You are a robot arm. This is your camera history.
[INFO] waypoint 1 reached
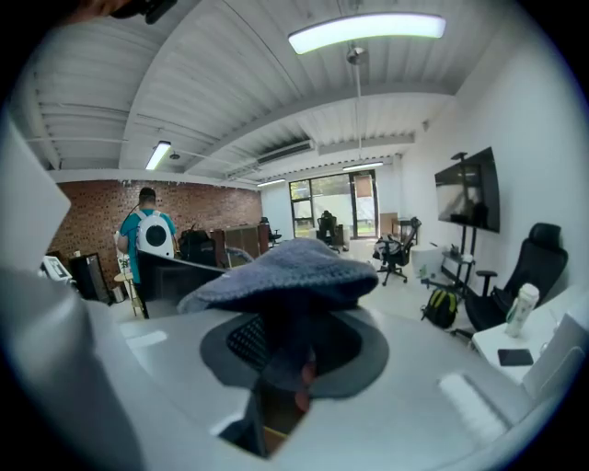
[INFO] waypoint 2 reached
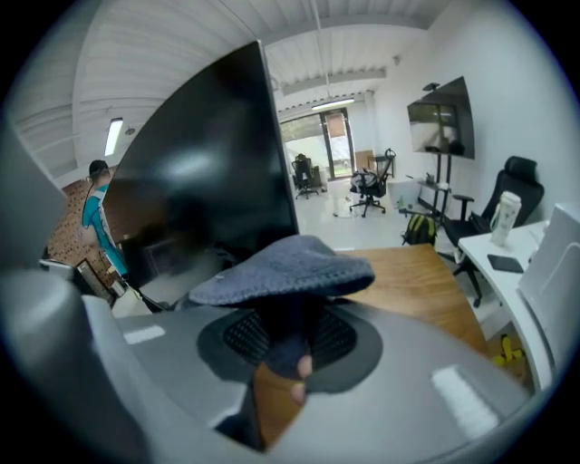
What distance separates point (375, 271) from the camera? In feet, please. 1.2 ft
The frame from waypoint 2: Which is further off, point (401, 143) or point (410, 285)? Point (401, 143)
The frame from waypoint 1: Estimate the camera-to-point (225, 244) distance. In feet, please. 9.2 ft
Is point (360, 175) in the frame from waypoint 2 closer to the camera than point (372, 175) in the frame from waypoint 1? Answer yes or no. Yes
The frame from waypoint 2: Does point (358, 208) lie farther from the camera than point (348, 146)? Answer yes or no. No
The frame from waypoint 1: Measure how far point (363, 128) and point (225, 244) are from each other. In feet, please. 12.7 ft
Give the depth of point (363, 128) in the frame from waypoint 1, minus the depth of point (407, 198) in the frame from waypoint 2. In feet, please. 1.4 ft
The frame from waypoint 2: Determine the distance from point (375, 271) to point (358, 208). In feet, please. 7.5 ft
